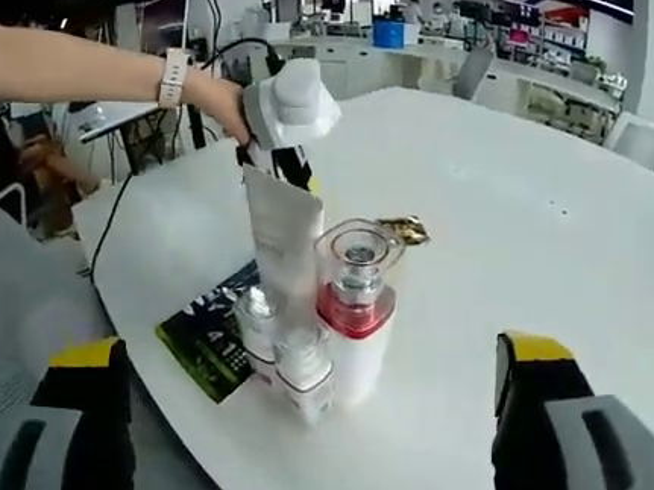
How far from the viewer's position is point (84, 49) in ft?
0.593

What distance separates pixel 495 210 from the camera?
1.503 feet

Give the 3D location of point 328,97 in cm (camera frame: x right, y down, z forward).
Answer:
(0.2, -13.3, 26.9)

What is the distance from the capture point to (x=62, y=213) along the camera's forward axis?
4.058 ft

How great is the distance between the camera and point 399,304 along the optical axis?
329 mm

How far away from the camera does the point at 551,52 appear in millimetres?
3237

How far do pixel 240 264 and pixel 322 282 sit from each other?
0.234 m

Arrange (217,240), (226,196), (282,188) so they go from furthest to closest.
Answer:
(226,196) > (217,240) > (282,188)

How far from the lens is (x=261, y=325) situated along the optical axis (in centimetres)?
17.5

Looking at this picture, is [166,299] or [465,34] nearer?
[166,299]

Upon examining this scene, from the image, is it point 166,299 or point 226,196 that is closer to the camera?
point 166,299

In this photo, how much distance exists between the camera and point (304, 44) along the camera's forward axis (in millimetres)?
2746

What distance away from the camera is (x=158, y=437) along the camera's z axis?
21.6 centimetres

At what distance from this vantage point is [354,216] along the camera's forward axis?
454 millimetres

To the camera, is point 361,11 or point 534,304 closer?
point 534,304

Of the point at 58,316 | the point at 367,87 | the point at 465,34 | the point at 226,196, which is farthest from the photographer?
the point at 465,34

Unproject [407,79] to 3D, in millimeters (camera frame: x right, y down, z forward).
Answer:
(759, -1486, 2577)

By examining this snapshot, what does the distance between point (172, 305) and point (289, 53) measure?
11.548 feet

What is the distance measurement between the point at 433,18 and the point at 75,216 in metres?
5.751

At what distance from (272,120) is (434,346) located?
256 mm

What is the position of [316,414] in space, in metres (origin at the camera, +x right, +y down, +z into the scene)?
(-0.006, 0.128, 0.215)

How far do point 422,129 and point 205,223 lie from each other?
1.871 ft

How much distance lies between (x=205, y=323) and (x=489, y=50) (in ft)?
7.078
